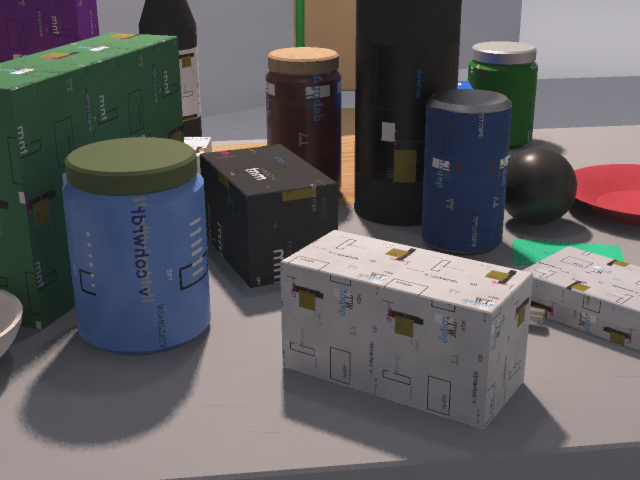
Input: Find the depth of the can @ <465, 170>. Answer in inches. Answer in JSON.
Output: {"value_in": 27.8}
Input: Camera distance of the box @ <61, 121>? Answer in inches. Answer in JSON.
Output: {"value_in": 23.9}
Input: Point <349, 413> or point <350, 18>: which one is nearer the camera? Answer in JSON.
Output: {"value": "point <349, 413>"}
